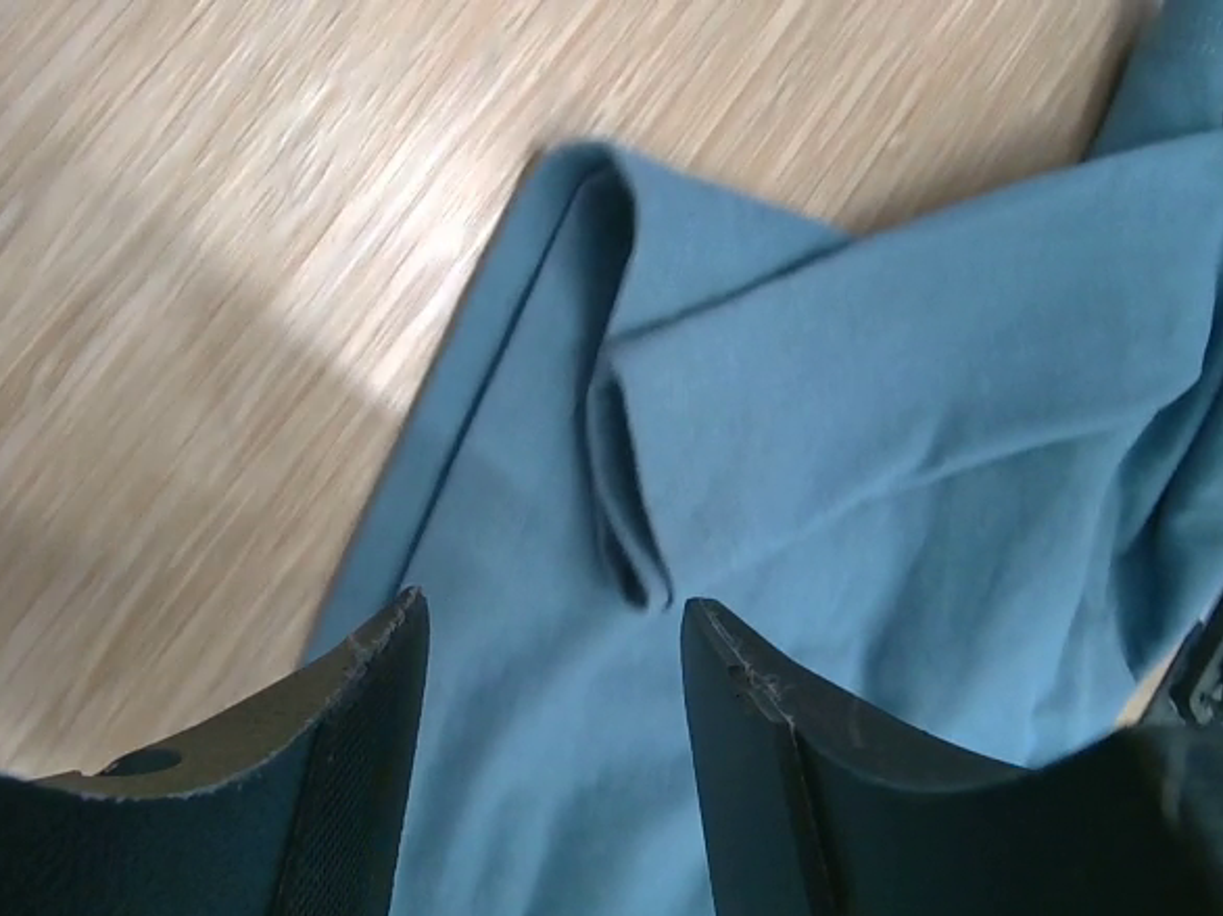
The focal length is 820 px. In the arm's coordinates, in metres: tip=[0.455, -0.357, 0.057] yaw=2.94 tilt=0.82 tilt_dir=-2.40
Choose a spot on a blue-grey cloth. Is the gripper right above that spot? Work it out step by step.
Blue-grey cloth: pixel (940, 443)
Going straight down, the gripper lands at: (472, 555)
Offset right in the picture ≈ 0.143 m
Offset up in the picture ≈ 0.014 m
Picture right, in the arm's axes = (cos(yaw), sin(yaw)) = (cos(2.94), sin(2.94)) = (-0.980, 0.200)
Picture up, in the arm's axes = (-sin(yaw), cos(yaw)) = (-0.200, -0.980)
Move = offset right × picture right + offset up × picture up = 0.143 × (-0.980, 0.200) + 0.014 × (-0.200, -0.980) = (-0.143, 0.015) m
New position = tip + move = (0.455, -0.357) + (-0.143, 0.015) = (0.312, -0.342) m
Length of the move = √((-0.143)² + 0.015²) = 0.144 m
Lined up (within 0.02 m)? 0.144 ≥ 0.02, so no
